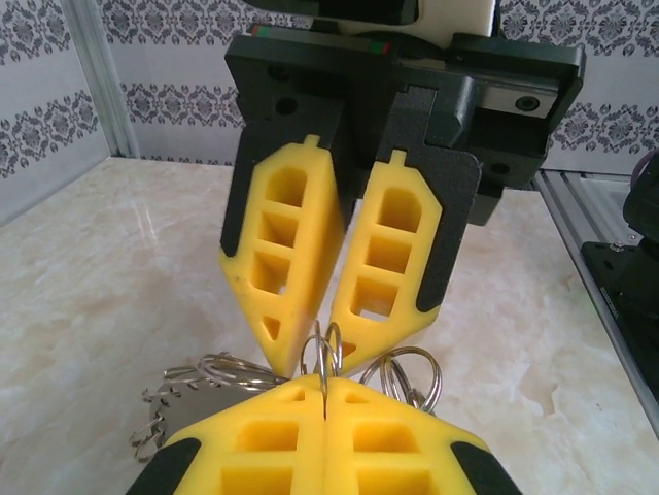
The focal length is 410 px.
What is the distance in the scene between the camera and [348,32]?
0.391 ft

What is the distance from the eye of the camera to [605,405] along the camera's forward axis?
0.998ft

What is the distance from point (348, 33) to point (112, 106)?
2.436ft

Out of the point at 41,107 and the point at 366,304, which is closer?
the point at 366,304

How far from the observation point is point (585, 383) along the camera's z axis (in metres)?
0.321

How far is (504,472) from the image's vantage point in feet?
0.188

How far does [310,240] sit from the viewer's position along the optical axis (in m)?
0.108

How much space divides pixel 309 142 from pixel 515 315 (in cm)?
34.3

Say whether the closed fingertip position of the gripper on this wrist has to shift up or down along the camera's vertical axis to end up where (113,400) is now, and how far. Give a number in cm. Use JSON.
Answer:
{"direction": "down", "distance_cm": 8.3}

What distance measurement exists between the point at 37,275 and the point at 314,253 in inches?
17.96

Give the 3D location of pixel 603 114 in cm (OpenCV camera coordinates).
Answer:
(40.4, -19.5, 57.5)

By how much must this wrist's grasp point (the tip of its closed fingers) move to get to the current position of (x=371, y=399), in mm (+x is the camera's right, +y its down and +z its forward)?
(9, -5, -15)

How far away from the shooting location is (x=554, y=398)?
0.311m

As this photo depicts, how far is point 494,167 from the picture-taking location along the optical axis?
0.424ft

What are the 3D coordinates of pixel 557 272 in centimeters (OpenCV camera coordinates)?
(25.3, 2.4, 43.3)

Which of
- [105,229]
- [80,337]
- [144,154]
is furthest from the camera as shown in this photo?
[144,154]

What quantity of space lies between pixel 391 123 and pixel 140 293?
0.382 meters

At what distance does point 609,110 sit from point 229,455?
2.302 feet

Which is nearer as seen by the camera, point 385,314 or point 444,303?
point 385,314

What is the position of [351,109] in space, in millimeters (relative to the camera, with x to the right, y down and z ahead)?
(9, -41, 119)

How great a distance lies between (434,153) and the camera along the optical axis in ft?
0.330

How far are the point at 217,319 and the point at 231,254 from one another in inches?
11.44

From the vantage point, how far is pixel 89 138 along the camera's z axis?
70.4 centimetres

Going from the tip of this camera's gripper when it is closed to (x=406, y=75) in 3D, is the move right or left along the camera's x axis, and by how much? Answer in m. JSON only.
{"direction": "right", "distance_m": 0.021}

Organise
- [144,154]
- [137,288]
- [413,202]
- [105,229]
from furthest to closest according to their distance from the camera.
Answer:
[144,154], [105,229], [137,288], [413,202]

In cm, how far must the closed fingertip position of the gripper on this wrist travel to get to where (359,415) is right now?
2.2
